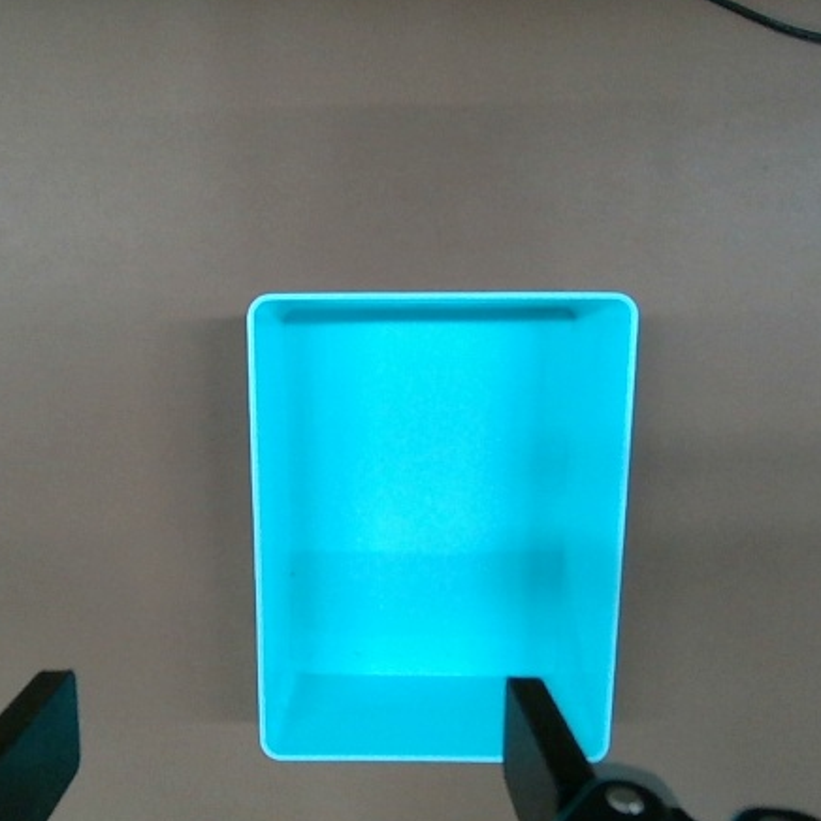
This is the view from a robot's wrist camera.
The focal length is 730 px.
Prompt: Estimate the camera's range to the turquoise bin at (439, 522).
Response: 0.570 m

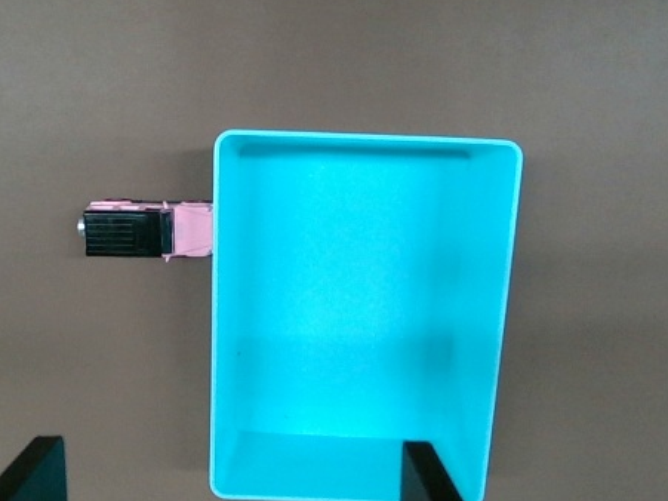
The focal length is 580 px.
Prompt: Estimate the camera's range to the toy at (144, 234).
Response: 0.522 m

